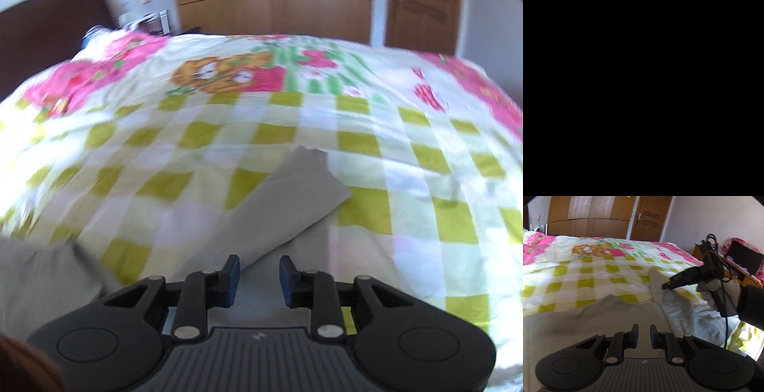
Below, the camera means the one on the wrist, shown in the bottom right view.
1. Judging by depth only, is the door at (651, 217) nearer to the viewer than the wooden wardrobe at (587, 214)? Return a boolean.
False
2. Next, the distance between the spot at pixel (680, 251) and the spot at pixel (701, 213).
About 1607 mm
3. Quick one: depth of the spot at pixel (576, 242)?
About 705 mm
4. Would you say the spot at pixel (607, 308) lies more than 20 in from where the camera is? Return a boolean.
False
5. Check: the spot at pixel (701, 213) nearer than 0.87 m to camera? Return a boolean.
False
